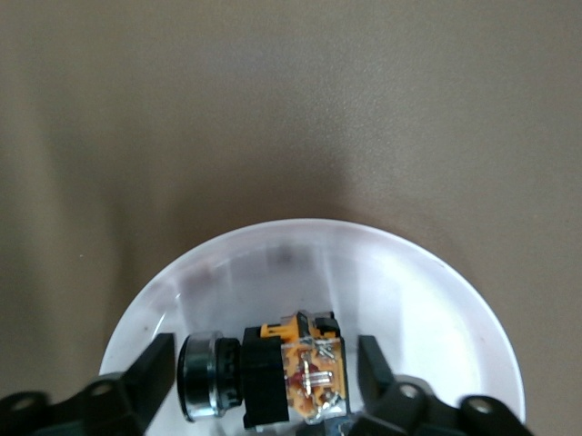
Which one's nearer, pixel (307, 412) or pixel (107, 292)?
pixel (307, 412)
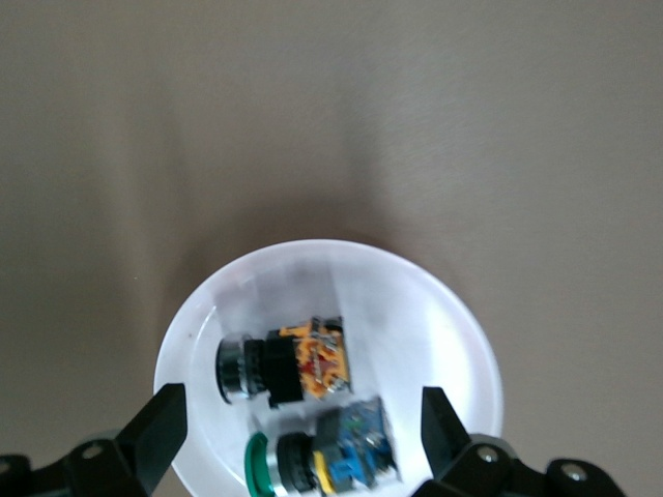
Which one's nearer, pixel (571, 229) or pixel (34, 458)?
pixel (571, 229)
